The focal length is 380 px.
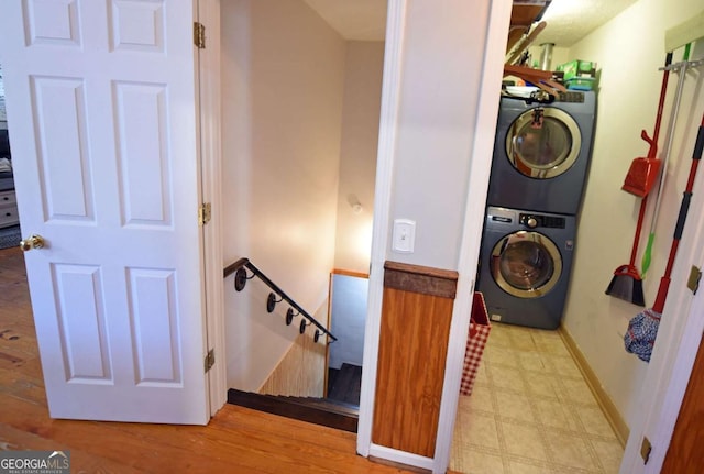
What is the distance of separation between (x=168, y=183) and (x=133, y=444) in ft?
3.87

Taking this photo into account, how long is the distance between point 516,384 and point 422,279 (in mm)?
1267

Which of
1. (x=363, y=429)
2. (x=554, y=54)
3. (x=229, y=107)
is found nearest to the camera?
(x=363, y=429)

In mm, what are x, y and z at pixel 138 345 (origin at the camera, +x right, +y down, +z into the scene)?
(-979, 498, 1736)

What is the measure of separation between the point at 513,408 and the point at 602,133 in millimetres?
1831

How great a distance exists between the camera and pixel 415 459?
5.41 feet

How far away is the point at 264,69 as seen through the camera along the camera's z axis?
7.47 feet

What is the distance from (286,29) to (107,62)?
4.46 feet

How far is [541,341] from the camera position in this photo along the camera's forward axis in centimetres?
274

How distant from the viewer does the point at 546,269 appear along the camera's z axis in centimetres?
281

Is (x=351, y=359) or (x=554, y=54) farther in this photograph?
(x=351, y=359)

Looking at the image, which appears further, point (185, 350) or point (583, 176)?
point (583, 176)

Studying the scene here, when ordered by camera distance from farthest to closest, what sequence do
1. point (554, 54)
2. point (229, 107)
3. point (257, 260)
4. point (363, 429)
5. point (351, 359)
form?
1. point (351, 359)
2. point (554, 54)
3. point (257, 260)
4. point (229, 107)
5. point (363, 429)

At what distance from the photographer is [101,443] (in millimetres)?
1688

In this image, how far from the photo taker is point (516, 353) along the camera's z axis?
258 cm

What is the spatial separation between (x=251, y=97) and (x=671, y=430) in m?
2.42

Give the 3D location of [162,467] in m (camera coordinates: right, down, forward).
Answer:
(-0.80, 0.98, 1.60)

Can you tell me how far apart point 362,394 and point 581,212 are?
6.88ft

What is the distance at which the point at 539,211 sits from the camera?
275 cm

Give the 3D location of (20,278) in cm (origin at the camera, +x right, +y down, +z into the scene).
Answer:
(-291, 37, 333)

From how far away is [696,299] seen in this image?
1262 mm

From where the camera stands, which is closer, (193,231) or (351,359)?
(193,231)

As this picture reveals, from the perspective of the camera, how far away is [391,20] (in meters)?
1.30
